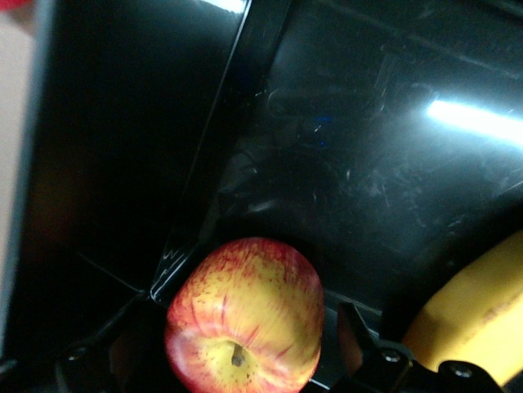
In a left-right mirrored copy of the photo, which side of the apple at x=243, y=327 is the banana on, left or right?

left

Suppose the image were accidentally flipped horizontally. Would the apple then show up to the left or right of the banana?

right

